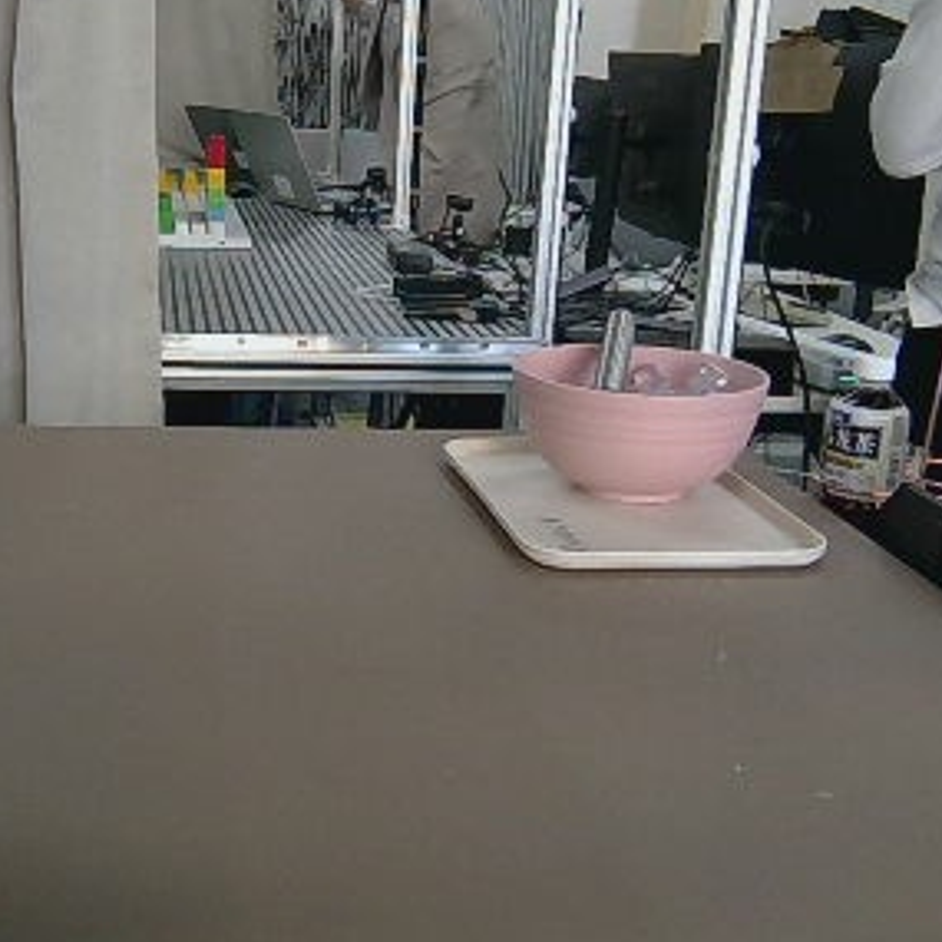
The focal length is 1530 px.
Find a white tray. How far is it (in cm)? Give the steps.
Location: (722, 527)
Edges: (473, 490), (821, 551)
Size in pixels = √((821 - 473)² + (551 - 490)²) = 353 px
Actual size ≈ 25.9 cm
Distance from the camera = focal length · actual size / size in pixels = 1530 · 25.9 / 353 = 112.3 cm
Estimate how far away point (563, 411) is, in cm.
116.7
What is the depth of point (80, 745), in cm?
74.7
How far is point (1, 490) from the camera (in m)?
1.16
